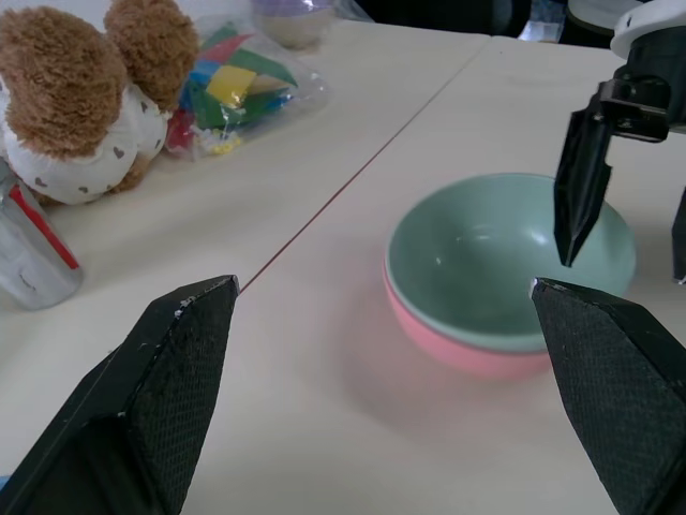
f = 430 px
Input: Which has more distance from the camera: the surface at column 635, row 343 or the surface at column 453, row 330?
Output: surface at column 453, row 330
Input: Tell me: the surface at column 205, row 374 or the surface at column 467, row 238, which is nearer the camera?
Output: surface at column 205, row 374
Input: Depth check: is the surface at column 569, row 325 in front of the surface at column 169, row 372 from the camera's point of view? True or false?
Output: false
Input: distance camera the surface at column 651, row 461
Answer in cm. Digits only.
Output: 6.2
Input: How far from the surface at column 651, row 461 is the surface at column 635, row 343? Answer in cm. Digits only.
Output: 1.8
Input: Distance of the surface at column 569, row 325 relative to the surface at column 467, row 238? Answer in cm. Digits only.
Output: 20.2
